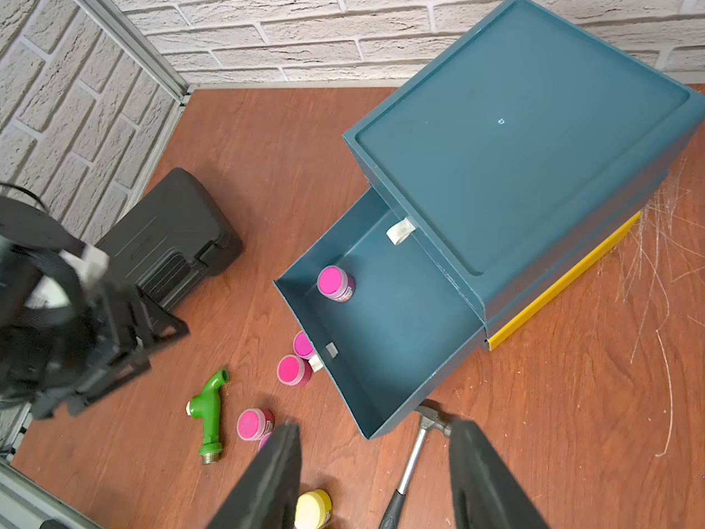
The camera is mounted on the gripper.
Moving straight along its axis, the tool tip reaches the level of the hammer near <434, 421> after 220 millimetres.
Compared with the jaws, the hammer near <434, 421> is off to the right.
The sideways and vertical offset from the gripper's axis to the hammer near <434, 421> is 61 millimetres to the right and 268 millimetres down.
